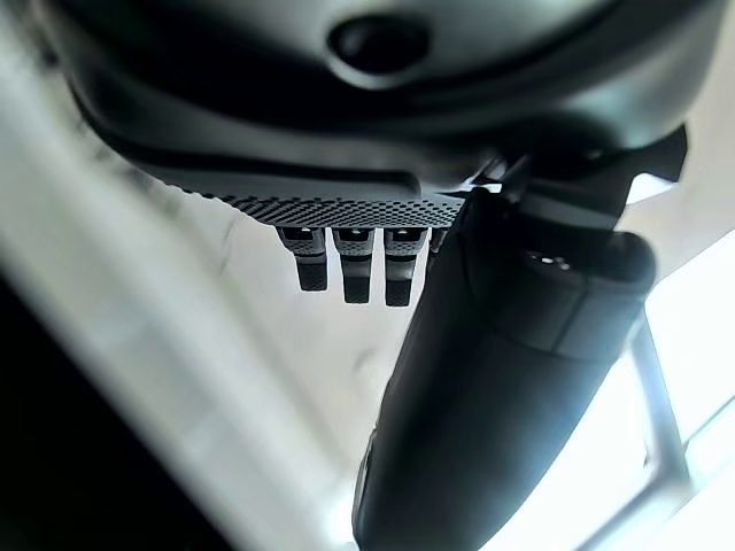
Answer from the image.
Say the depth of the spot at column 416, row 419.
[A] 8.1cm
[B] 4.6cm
[A] 8.1cm
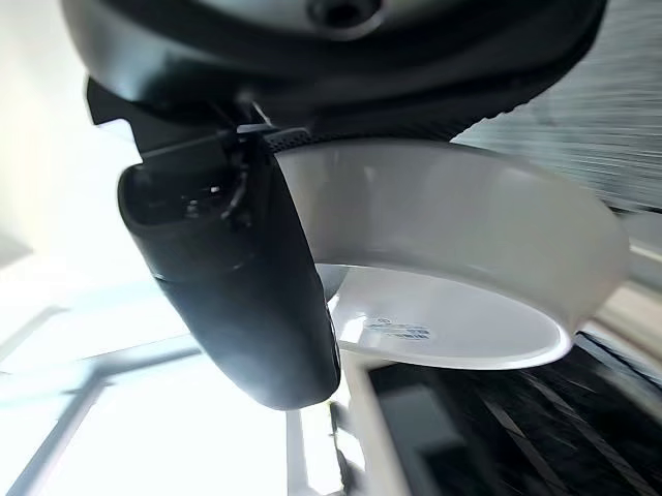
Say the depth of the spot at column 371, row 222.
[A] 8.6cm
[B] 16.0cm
[A] 8.6cm
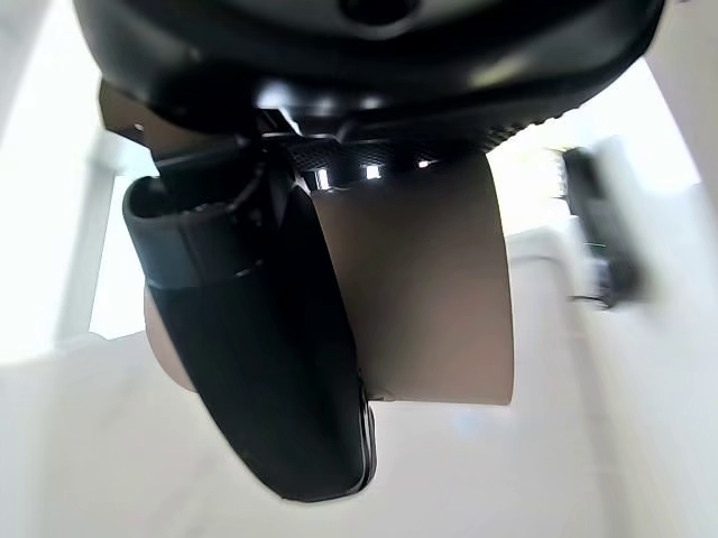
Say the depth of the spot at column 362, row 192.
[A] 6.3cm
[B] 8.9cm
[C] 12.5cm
[B] 8.9cm
